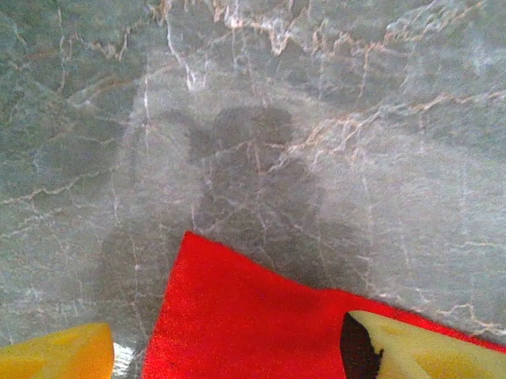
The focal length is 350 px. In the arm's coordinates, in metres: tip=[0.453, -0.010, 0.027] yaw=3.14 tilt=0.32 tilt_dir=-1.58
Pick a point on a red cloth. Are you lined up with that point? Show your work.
Red cloth: at (244, 341)
Where the gripper would land: (225, 309)
Gap right in the image ≈ 0.006 m
Gap up in the image ≈ -0.010 m
Image right, in the arm's axes = (cos(yaw), sin(yaw)) = (cos(3.14), sin(3.14)) = (-1.000, 0.002)
Image up, in the arm's axes = (-sin(yaw), cos(yaw)) = (-0.002, -1.000)
Move = gap right × image right + gap up × image up = 0.006 × (-1.000, 0.002) + (-0.010) × (-0.002, -1.000) = (-0.006, 0.010) m
Goal = tip + move = (0.453, -0.010) + (-0.006, 0.010) = (0.447, 0.000) m
Length of the move = √((-0.006)² + 0.010²) = 0.012 m
Lined up (within 0.02 m)? 0.012 < 0.02, so yes
